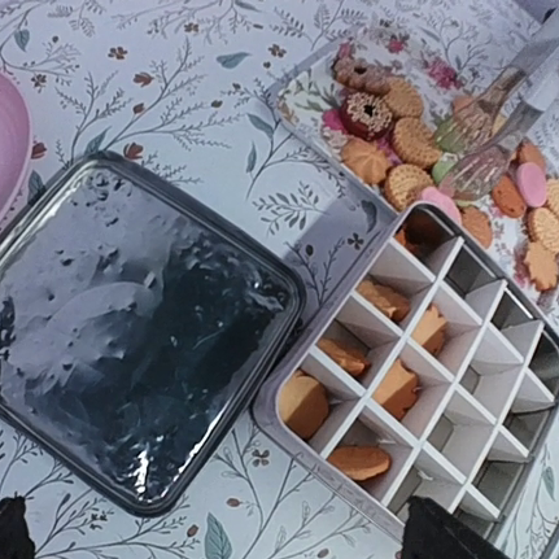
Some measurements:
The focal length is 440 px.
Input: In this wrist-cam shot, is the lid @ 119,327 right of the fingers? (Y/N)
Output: N.
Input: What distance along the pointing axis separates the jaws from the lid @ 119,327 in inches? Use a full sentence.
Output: Moving straight along its axis, the tool tip reaches the level of the lid @ 119,327 after 6.9 inches.
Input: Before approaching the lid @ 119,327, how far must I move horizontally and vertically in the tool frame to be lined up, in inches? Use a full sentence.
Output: In the gripper frame, pointing the fingers straight at the lid @ 119,327 calls for a shift of 2.4 inches left and 1.6 inches down.
